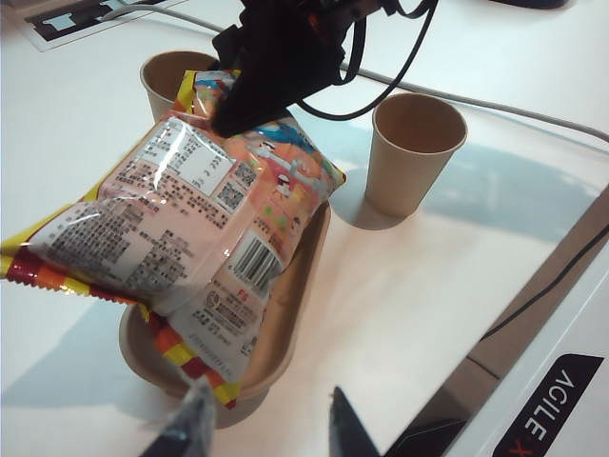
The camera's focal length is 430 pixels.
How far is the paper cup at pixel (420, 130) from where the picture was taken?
15.2 inches.
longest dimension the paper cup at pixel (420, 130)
4.1 inches.
